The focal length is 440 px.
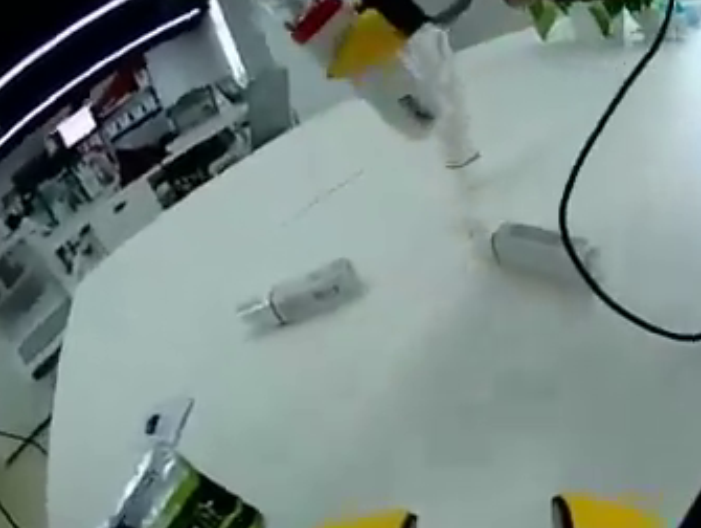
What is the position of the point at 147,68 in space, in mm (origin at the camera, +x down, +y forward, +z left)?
(-2386, 4693, 2653)

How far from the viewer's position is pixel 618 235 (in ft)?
1.023

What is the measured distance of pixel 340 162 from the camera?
751 millimetres

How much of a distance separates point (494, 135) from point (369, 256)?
11.40 inches

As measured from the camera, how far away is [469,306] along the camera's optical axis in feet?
1.054

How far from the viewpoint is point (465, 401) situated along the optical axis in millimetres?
254

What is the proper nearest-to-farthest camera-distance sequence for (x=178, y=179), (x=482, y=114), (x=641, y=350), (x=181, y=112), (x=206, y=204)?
(x=641, y=350) → (x=482, y=114) → (x=206, y=204) → (x=178, y=179) → (x=181, y=112)

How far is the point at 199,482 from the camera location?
11.34 inches

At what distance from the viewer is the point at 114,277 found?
0.848 meters

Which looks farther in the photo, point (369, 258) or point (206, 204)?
point (206, 204)

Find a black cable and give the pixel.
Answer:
[685,338]

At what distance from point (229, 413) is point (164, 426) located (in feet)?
0.270

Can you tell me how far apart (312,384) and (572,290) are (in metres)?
0.206

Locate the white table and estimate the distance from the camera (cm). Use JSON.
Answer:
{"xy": [480, 363], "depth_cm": 27.3}

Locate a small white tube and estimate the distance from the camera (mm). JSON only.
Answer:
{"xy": [302, 294], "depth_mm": 391}

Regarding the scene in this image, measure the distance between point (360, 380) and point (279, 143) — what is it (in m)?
0.922

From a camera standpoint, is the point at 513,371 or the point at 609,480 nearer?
the point at 609,480

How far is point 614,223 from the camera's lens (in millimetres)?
327

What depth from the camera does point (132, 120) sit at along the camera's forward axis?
4793mm

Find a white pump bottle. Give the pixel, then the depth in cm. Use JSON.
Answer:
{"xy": [417, 91], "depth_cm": 27.3}

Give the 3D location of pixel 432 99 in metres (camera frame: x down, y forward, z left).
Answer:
(-0.112, 0.283, -0.051)
